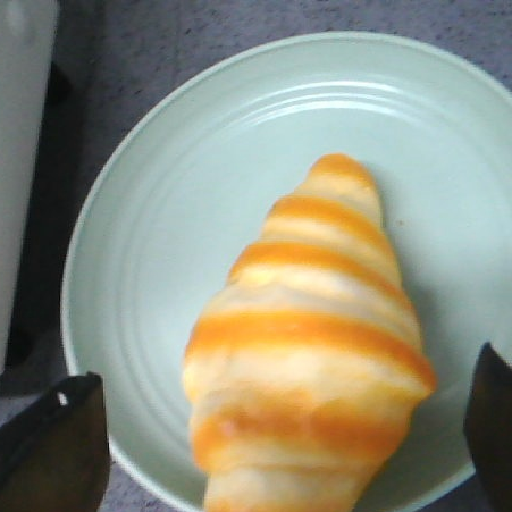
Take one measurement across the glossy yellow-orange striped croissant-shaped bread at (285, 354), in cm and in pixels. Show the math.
Actual size ≈ 7.6 cm
Endpoints: (208, 303), (406, 435)
Size in pixels = √((406 − 208)² + (435 − 303)²) = 238 px
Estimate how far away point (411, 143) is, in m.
0.239
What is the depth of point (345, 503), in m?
0.163
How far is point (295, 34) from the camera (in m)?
0.287
